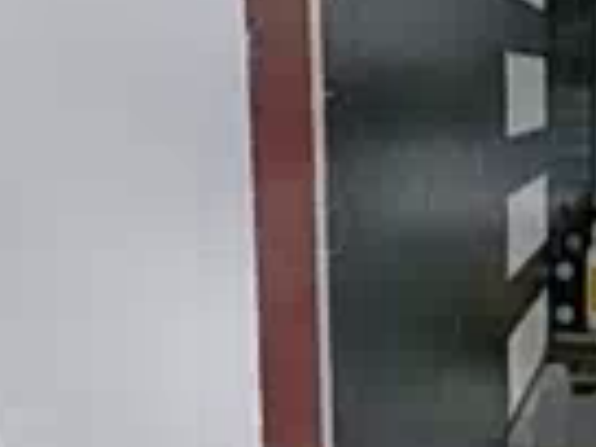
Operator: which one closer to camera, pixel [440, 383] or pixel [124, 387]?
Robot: pixel [124, 387]
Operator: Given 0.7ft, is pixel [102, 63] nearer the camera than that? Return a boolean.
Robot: false
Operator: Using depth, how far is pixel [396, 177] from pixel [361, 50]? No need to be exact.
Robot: roughly 2ft
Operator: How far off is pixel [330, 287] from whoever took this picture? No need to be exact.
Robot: roughly 11ft
